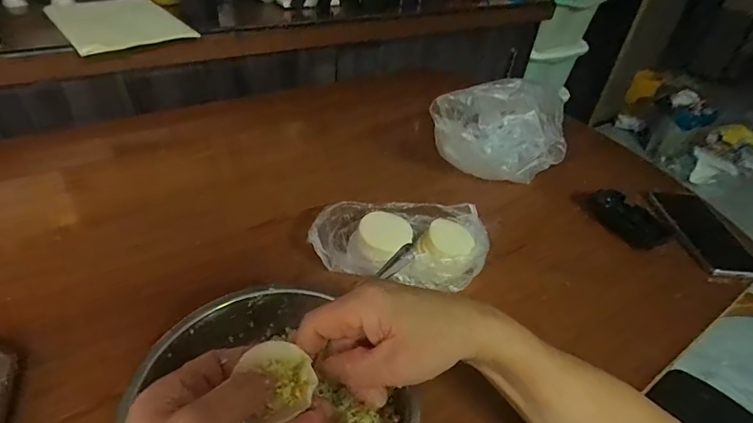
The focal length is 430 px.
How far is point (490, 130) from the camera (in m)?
0.555
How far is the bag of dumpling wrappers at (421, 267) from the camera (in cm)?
49.8
